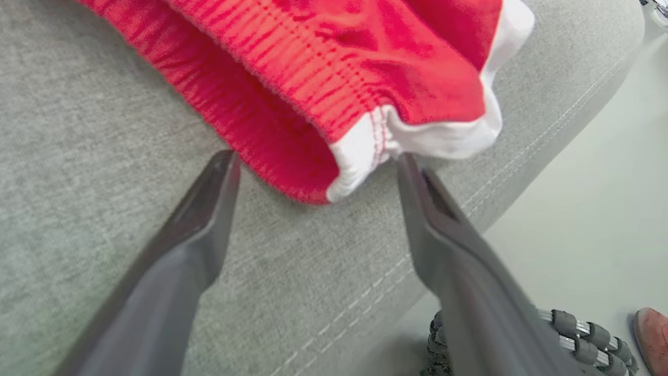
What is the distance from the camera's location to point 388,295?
141mm

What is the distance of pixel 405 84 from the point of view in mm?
109

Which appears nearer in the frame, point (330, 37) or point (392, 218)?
point (330, 37)

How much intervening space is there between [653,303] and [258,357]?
93.2 centimetres

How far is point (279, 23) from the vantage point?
9.7 centimetres

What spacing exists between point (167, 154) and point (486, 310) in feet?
0.269

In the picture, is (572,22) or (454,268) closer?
(454,268)

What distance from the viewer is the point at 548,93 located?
0.823 ft

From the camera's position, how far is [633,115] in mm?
1123

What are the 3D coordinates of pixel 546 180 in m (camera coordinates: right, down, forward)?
(0.394, -0.016, 0.791)

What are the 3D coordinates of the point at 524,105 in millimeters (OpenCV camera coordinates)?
(104, -46, 228)

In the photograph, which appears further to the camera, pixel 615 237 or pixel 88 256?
pixel 615 237

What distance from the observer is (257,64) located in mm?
95

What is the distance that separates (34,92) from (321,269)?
0.089m

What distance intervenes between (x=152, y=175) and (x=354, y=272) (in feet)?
0.222

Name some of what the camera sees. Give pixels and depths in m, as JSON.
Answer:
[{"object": "garment", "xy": [356, 147], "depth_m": 0.104}]

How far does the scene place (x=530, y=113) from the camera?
0.233 meters

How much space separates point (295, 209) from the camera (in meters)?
0.126
